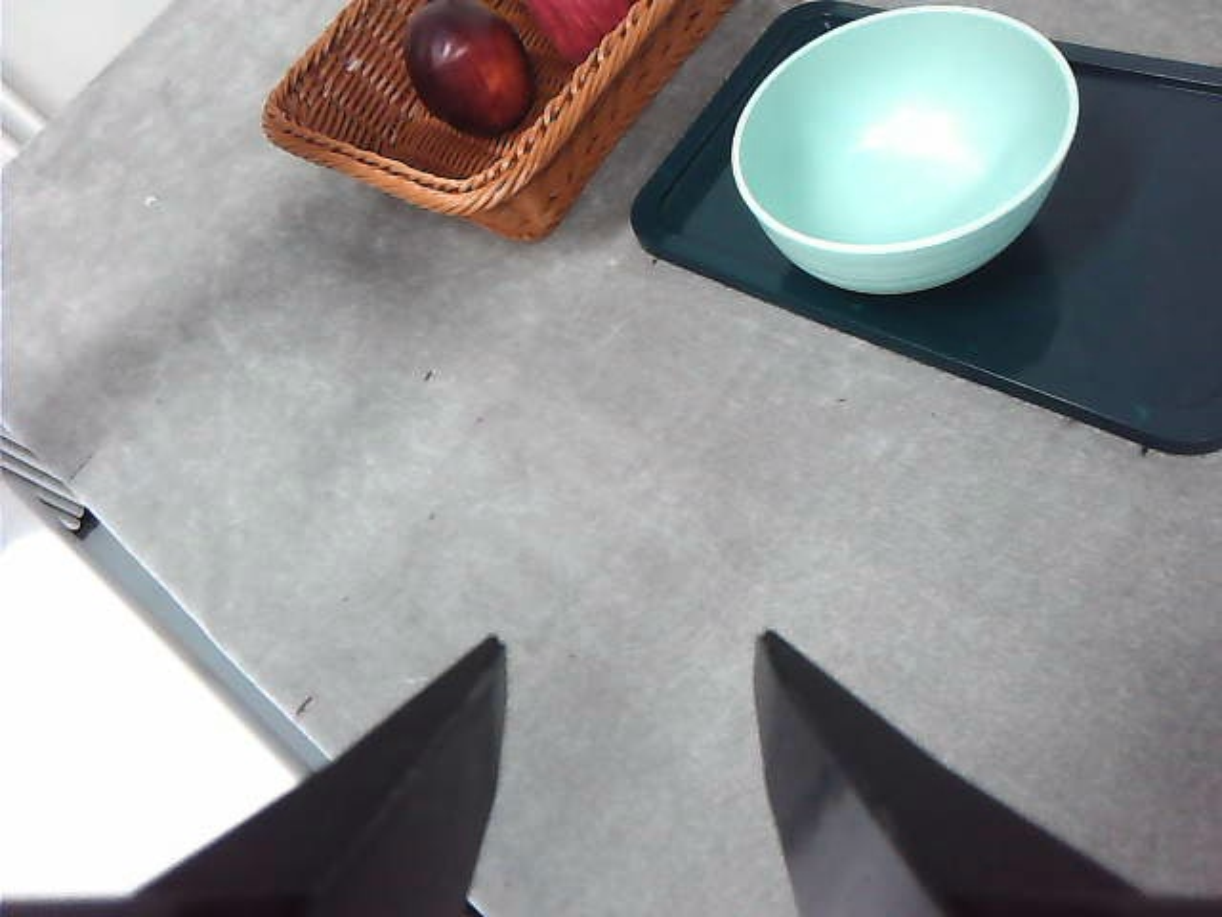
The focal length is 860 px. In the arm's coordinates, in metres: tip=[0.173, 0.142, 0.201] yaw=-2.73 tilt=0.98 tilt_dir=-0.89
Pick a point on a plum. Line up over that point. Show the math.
Plum: at (468, 63)
Where the gripper would land: (840, 846)
Offset right in the picture ≈ -0.125 m
Offset up in the picture ≈ 0.350 m
Picture right, in the arm's axes = (cos(yaw), sin(yaw)) = (cos(-2.73), sin(-2.73)) = (-0.916, -0.400)
Picture up, in the arm's axes = (-sin(yaw), cos(yaw)) = (0.400, -0.916)
Move = offset right × picture right + offset up × picture up = -0.125 × (-0.916, -0.400) + 0.350 × (0.400, -0.916) = (0.255, -0.271) m
New position = tip + move = (0.173, 0.142) + (0.255, -0.271) = (0.428, -0.129) m
Distance to move = √(0.255² + (-0.271)²) = 0.372 m
Lined up to begin with (within 0.02 m)? 0.372 ≥ 0.02, so no
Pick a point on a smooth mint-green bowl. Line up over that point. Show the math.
Smooth mint-green bowl: at (898, 144)
Where the gripper would land: (840, 846)
Offset right in the picture ≈ 0.062 m
Offset up in the picture ≈ 0.271 m
Picture right, in the arm's axes = (cos(yaw), sin(yaw)) = (cos(-2.73), sin(-2.73)) = (-0.916, -0.400)
Picture up, in the arm's axes = (-sin(yaw), cos(yaw)) = (0.400, -0.916)
Move = offset right × picture right + offset up × picture up = 0.062 × (-0.916, -0.400) + 0.271 × (0.400, -0.916) = (0.052, -0.273) m
New position = tip + move = (0.173, 0.142) + (0.052, -0.273) = (0.225, -0.131) m
Distance to move = √(0.052² + (-0.273)²) = 0.278 m
Lined up to begin with (within 0.02 m)? 0.278 ≥ 0.02, so no
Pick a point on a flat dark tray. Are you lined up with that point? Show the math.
Flat dark tray: at (1125, 323)
Where the gripper would land: (840, 846)
Offset right in the picture ≈ 0.123 m
Offset up in the picture ≈ 0.166 m
Picture right, in the arm's axes = (cos(yaw), sin(yaw)) = (cos(-2.73), sin(-2.73)) = (-0.916, -0.400)
Picture up, in the arm's axes = (-sin(yaw), cos(yaw)) = (0.400, -0.916)
Move = offset right × picture right + offset up × picture up = 0.123 × (-0.916, -0.400) + 0.166 × (0.400, -0.916) = (-0.046, -0.201) m
New position = tip + move = (0.173, 0.142) + (-0.046, -0.201) = (0.127, -0.059) m
Distance to move = √((-0.046)² + (-0.201)²) = 0.206 m
Lined up (within 0.02 m)? 0.206 ≥ 0.02, so no
